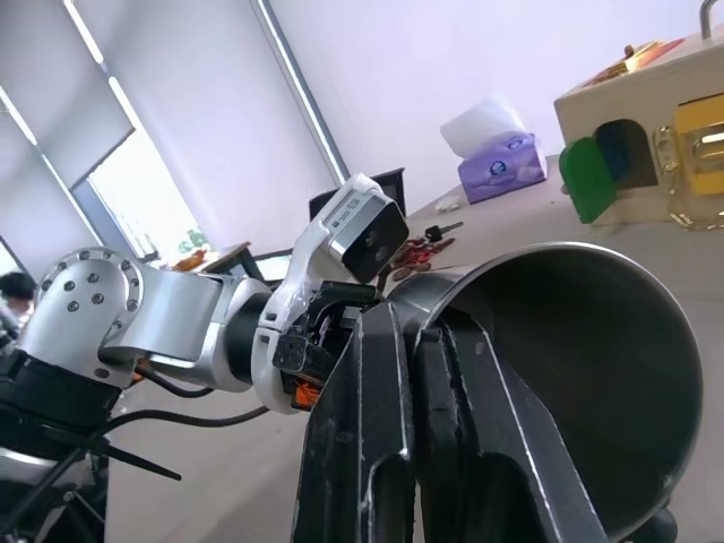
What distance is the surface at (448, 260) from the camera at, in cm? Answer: 52.7
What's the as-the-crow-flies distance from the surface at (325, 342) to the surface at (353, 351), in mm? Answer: 134
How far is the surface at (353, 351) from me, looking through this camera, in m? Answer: 0.073
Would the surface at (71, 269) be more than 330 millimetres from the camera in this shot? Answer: No
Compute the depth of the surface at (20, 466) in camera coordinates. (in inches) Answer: 8.5
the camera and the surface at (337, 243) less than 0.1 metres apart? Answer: No
